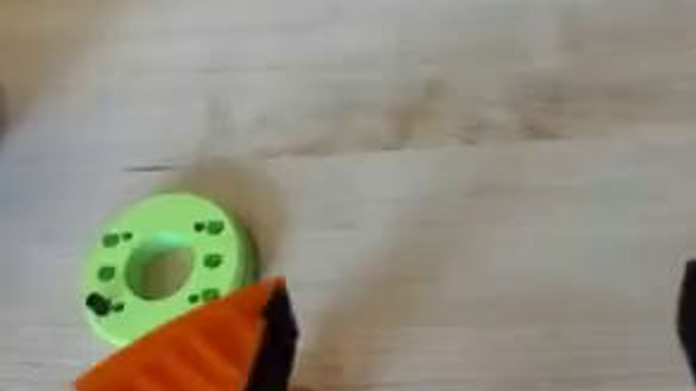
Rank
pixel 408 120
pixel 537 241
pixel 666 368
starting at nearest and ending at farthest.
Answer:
pixel 666 368 < pixel 537 241 < pixel 408 120

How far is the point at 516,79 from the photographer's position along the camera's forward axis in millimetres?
487

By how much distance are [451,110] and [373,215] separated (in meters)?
0.08

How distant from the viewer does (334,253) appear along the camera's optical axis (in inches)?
18.33

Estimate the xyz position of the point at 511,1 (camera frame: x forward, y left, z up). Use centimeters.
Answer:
(51.4, -9.7, 11.5)

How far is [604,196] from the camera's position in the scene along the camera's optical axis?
1.442 ft

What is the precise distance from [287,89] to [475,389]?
0.21 metres

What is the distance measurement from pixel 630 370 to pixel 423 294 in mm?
110

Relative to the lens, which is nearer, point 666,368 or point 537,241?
point 666,368

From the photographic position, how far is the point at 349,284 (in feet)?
1.49

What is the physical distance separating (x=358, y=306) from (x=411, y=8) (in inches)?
7.51

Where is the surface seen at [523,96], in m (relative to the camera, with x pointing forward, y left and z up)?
(0.481, -0.098, 0.055)

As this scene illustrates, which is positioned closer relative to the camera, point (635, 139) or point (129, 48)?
point (635, 139)

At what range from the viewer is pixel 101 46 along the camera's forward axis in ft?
1.90

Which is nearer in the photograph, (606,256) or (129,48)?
(606,256)

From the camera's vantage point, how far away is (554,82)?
1.575 feet

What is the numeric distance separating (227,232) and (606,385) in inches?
8.14

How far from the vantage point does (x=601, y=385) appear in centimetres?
39.5

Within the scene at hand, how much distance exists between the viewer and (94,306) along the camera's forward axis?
1.531 feet

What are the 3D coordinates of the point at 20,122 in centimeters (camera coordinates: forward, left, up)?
(56.6, 19.6, 4.3)

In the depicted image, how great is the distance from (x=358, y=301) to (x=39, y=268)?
0.611ft

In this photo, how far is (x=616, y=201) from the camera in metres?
0.44

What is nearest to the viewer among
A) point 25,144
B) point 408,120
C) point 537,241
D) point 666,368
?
point 666,368
